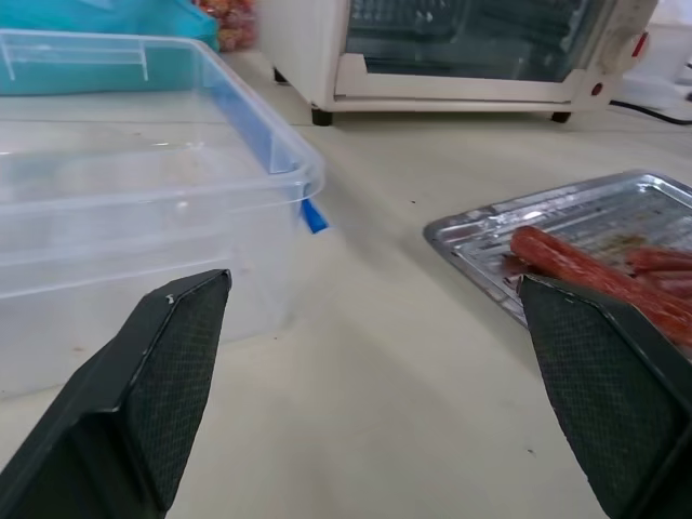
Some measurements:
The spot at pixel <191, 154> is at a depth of 306 millimetres.
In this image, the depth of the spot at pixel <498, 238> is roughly 260 millimetres.
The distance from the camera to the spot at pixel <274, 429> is 147 millimetres.
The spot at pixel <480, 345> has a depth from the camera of 193 millimetres.
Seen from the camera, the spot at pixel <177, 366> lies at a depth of 72 millimetres.
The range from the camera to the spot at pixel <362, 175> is 318 millimetres.
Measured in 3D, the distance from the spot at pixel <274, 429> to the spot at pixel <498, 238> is 179 millimetres.
